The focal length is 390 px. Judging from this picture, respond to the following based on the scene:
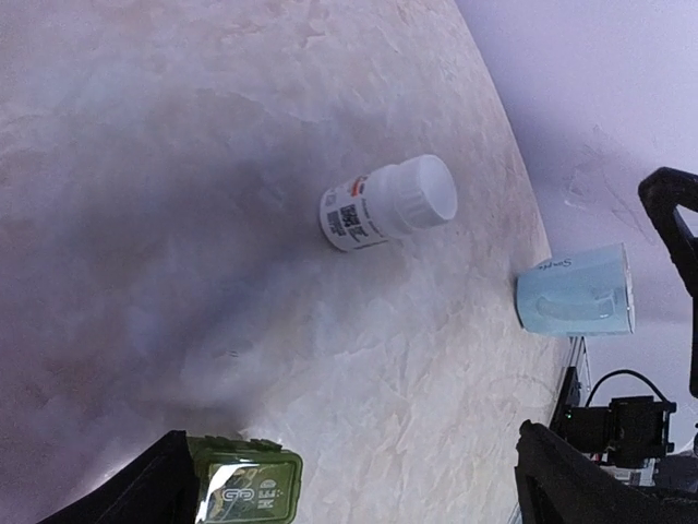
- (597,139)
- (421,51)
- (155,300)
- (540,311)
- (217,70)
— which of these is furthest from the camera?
(597,139)

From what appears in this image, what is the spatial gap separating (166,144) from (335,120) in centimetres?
10.0

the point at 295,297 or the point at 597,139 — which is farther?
the point at 597,139

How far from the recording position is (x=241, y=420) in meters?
0.14

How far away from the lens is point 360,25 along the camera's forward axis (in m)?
0.24

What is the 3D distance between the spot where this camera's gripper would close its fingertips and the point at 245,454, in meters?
0.04

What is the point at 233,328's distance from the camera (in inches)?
5.60

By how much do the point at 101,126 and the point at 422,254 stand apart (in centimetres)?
19.2

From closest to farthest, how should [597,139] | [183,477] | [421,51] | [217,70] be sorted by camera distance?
[183,477] < [217,70] < [421,51] < [597,139]

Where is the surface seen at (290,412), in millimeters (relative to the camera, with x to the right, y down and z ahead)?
(-25, 63, 154)

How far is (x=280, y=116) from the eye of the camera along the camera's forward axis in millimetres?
174

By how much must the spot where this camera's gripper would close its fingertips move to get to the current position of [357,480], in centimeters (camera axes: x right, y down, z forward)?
(0.2, 5.9, 7.9)

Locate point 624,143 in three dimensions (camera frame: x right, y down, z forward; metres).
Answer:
(0.380, -0.165, 0.423)

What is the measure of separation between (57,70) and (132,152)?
0.05 m

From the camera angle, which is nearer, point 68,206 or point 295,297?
point 68,206

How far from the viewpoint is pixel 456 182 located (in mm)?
294

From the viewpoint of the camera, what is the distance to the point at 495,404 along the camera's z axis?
0.962 feet

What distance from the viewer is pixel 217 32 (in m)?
0.15

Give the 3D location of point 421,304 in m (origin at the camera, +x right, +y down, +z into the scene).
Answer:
(0.043, 0.025, 0.232)

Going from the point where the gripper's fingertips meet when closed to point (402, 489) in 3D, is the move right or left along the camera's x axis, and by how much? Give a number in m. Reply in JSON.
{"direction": "right", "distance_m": 0.029}

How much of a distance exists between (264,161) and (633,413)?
46.6 centimetres

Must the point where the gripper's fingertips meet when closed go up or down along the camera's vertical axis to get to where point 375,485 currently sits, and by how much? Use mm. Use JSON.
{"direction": "down", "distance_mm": 68}

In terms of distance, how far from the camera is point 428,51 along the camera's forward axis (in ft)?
1.00

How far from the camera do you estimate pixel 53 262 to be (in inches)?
3.82

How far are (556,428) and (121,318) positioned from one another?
478 millimetres

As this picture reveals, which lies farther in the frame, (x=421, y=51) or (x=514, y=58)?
(x=514, y=58)

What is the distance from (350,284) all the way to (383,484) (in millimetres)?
111
